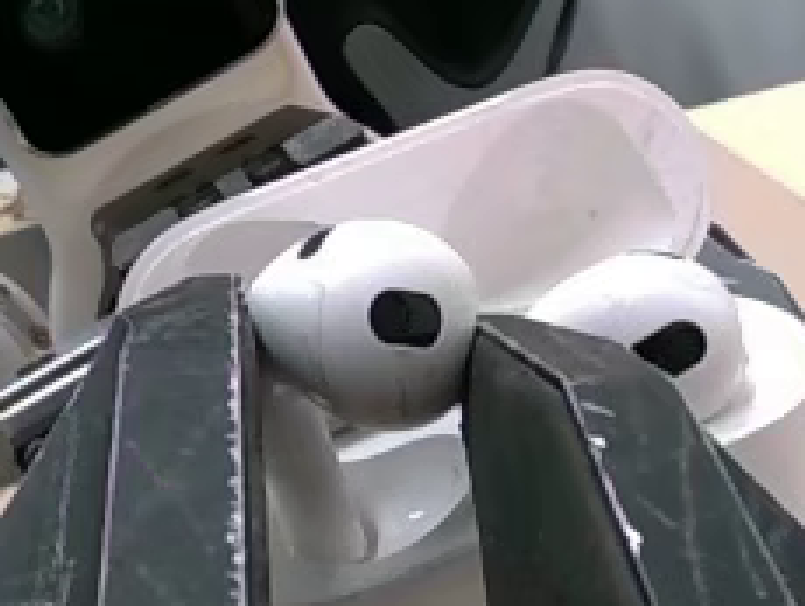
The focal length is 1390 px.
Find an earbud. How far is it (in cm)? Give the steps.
Location: (656, 303)
Edges: (583, 270), (747, 371)
Apparent span = √((747 - 583)² + (371 - 270)²) = 193 px
Real span ≈ 1.6 cm
Depth = focal length × real span / apparent span = 1390 × 1.6 / 193 = 11.5 cm
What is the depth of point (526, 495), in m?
0.081
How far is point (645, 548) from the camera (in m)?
0.067
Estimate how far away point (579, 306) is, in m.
0.121
